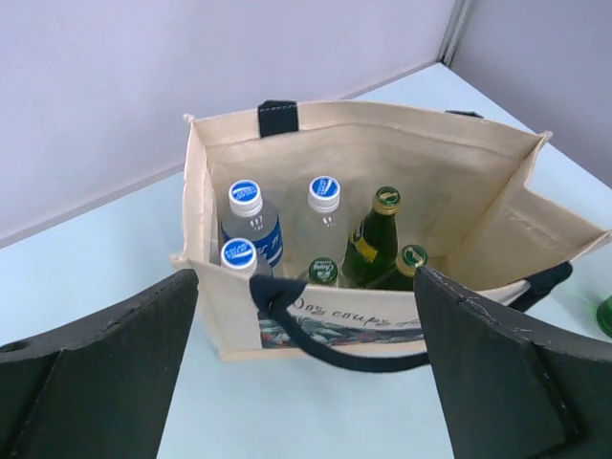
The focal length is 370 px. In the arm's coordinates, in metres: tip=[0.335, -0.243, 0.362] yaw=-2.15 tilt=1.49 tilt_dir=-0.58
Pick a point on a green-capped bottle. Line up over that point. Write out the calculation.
Green-capped bottle: pixel (370, 253)
Going straight down, the gripper lands at: (303, 416)
Gap right in the picture: about 0.076 m
Gap up in the picture: about 0.152 m
Picture right, in the arm's axes = (cos(yaw), sin(yaw)) = (cos(-2.15), sin(-2.15)) = (-0.547, -0.837)
Picture up, in the arm's axes = (-sin(yaw), cos(yaw)) = (0.837, -0.547)
Move = gap right * picture right + gap up * picture up = 0.076 * (-0.547, -0.837) + 0.152 * (0.837, -0.547) = (0.086, -0.147) m
Goal = tip + move = (0.335, -0.243) + (0.086, -0.147) = (0.421, -0.390) m
Distance to move = sqrt(0.086^2 + (-0.147)^2) = 0.170 m
Lined up before the move (within 0.02 m)? 0.170 >= 0.02, so no
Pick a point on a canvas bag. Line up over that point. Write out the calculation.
Canvas bag: pixel (460, 169)
Going straight down, the gripper lands at: (303, 416)
Gap right in the picture: about 0.160 m
Gap up in the picture: about 0.199 m
Picture right, in the arm's axes = (cos(yaw), sin(yaw)) = (cos(-2.15), sin(-2.15)) = (-0.547, -0.837)
Picture up, in the arm's axes = (-sin(yaw), cos(yaw)) = (0.837, -0.547)
Move = gap right * picture right + gap up * picture up = 0.160 * (-0.547, -0.837) + 0.199 * (0.837, -0.547) = (0.079, -0.243) m
Goal = tip + move = (0.335, -0.243) + (0.079, -0.243) = (0.414, -0.486) m
Distance to move = sqrt(0.079^2 + (-0.243)^2) = 0.256 m
Lined up before the move (within 0.02 m)? 0.256 >= 0.02, so no
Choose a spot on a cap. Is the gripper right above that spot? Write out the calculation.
Cap: pixel (245, 193)
Going straight down, the gripper lands at: (303, 416)
Gap right in the picture: about -0.055 m
Gap up in the picture: about 0.161 m
Picture right, in the arm's axes = (cos(yaw), sin(yaw)) = (cos(-2.15), sin(-2.15)) = (-0.547, -0.837)
Picture up, in the arm's axes = (-sin(yaw), cos(yaw)) = (0.837, -0.547)
Move = gap right * picture right + gap up * picture up = -0.055 * (-0.547, -0.837) + 0.161 * (0.837, -0.547) = (0.165, -0.042) m
Goal = tip + move = (0.335, -0.243) + (0.165, -0.042) = (0.500, -0.285) m
Distance to move = sqrt(0.165^2 + (-0.042)^2) = 0.170 m
Lined up (within 0.02 m)? 0.170 >= 0.02, so no
